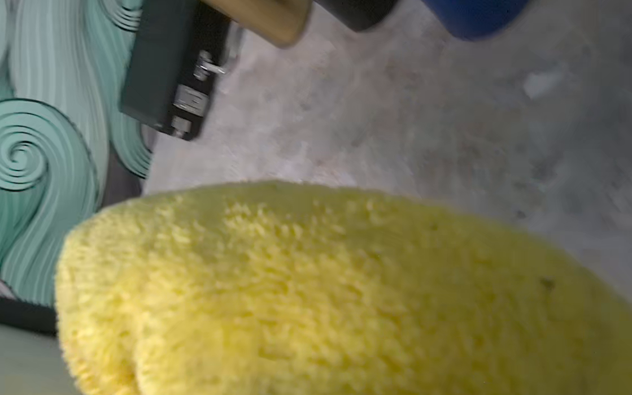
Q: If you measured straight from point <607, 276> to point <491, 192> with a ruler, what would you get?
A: I'd say 7.7 centimetres.
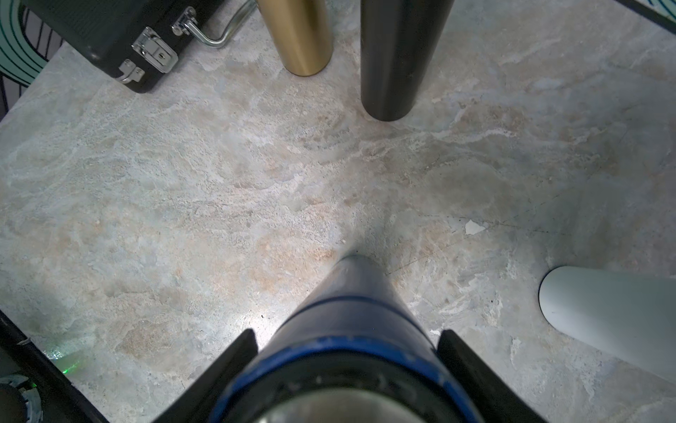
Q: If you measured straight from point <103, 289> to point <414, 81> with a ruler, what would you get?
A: I'd say 40.5 centimetres.
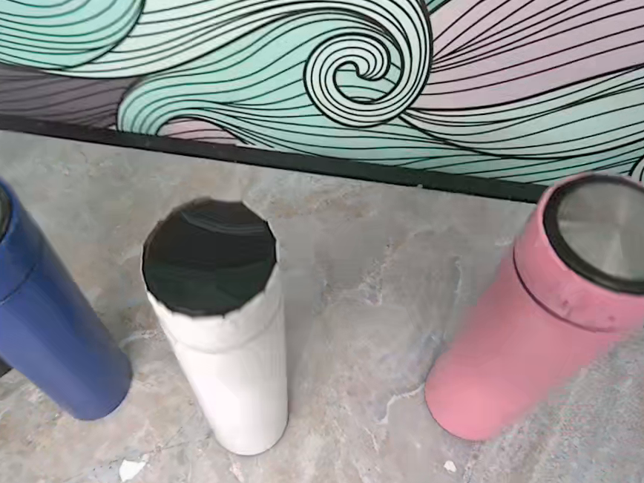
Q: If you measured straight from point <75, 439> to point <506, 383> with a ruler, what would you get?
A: I'd say 32.3 centimetres.
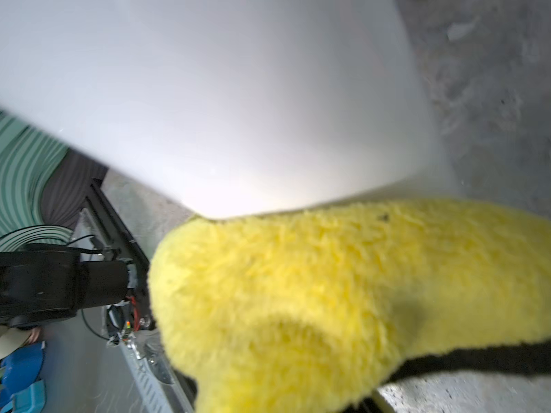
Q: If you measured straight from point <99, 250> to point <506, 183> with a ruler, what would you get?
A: I'd say 58.0 centimetres.
